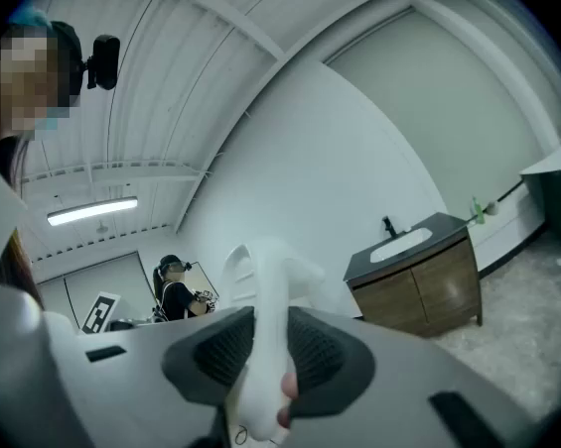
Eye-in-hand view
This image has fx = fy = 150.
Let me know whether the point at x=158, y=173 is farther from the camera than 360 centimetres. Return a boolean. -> False
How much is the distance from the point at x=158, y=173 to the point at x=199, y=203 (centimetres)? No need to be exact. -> 94 centimetres.
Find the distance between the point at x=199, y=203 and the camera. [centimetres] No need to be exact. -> 241 centimetres.
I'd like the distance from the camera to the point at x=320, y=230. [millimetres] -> 1376 millimetres.
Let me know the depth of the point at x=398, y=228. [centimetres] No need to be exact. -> 101 centimetres.
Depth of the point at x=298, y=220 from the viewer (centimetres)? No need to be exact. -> 148 centimetres.
